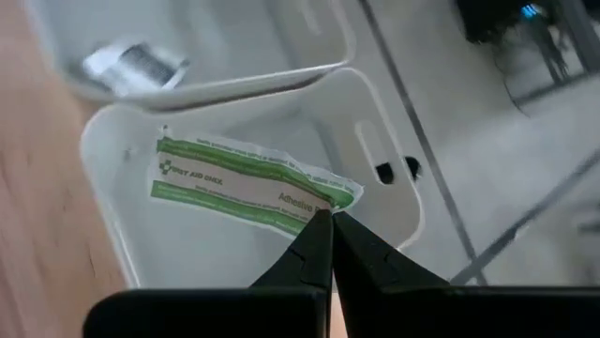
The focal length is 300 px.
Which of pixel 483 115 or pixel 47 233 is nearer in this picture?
pixel 47 233

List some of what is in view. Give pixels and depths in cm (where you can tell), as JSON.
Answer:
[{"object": "printed white packet", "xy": [134, 64], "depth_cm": 23.0}, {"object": "long green-and-white adhesive strip packet", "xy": [246, 183]}]

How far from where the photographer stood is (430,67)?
5.975 ft

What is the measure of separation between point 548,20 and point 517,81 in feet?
1.37

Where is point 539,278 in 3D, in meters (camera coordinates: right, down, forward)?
(1.398, 0.635, 1.774)

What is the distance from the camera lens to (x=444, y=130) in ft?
5.70

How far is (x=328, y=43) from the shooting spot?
0.25 m

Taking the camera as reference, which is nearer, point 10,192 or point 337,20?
point 10,192

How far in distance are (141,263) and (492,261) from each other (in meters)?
1.88

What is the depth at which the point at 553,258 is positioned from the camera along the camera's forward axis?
6.200 feet

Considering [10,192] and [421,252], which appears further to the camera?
[421,252]

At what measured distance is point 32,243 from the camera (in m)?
0.18

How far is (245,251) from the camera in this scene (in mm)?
236

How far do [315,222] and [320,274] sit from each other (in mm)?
31

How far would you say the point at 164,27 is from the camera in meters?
0.25

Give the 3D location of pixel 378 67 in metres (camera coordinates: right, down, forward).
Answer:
(0.405, -0.551, 1.620)

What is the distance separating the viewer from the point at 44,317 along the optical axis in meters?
0.17

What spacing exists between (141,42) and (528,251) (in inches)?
87.39
